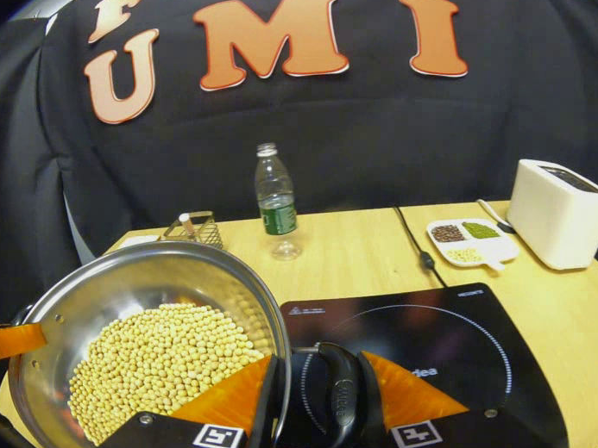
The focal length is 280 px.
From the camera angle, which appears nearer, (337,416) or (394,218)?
(337,416)

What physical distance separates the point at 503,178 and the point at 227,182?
2.547ft

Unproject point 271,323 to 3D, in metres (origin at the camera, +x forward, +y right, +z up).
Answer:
(0.154, -0.017, -0.067)

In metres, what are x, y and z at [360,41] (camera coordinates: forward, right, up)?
(0.499, 0.133, 0.484)

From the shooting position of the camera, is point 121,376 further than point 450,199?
No

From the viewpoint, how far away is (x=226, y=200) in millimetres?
730

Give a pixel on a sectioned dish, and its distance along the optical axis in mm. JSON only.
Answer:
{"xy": [471, 239], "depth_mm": 445}

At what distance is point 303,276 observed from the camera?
1.504ft

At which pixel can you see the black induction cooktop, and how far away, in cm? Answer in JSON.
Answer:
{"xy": [442, 332], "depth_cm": 24.3}

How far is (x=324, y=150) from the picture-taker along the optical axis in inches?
25.38

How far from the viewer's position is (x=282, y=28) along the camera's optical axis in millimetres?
495

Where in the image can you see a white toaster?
[558,213]

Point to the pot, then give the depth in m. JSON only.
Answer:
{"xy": [130, 282], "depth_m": 0.242}

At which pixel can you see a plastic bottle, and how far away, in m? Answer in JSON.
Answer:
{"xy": [275, 200], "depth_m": 0.460}

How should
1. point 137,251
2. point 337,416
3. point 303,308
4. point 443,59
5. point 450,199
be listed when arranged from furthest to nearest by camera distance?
1. point 450,199
2. point 443,59
3. point 303,308
4. point 137,251
5. point 337,416

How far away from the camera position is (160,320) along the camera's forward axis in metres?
0.23

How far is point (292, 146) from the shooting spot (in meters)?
0.65

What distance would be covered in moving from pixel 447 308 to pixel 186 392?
0.933ft

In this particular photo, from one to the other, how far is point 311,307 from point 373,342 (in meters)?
0.10

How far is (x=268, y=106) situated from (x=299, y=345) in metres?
0.57

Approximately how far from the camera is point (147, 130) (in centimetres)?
62.9

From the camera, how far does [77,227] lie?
2.278ft
